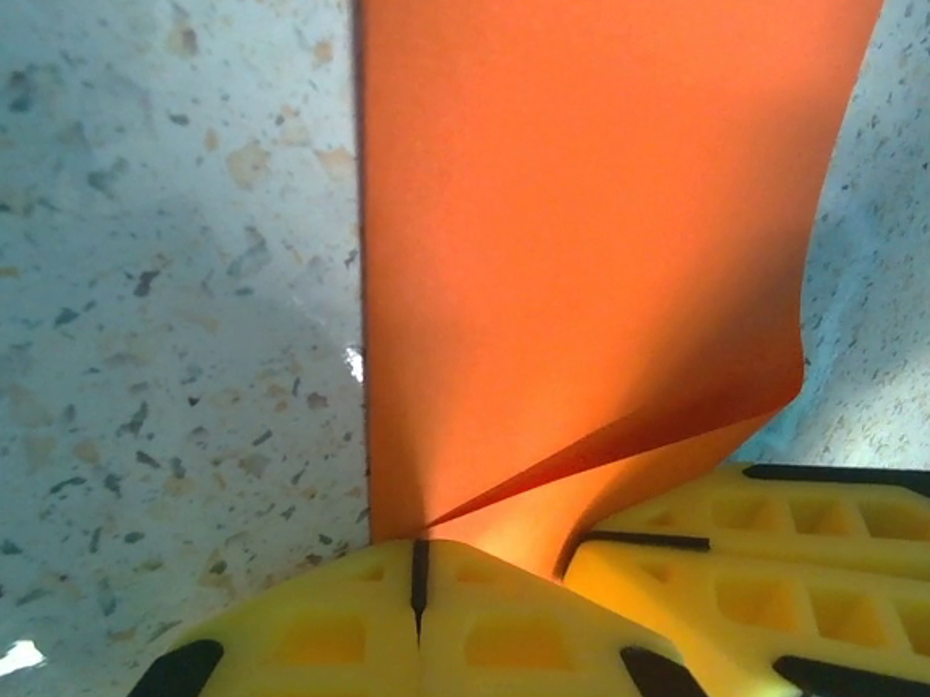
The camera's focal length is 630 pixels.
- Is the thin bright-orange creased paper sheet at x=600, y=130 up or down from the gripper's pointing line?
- Up.
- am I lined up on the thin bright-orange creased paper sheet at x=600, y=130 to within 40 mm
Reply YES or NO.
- NO
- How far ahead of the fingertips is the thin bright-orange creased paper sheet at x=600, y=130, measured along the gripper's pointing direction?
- Roughly 0.017 m.
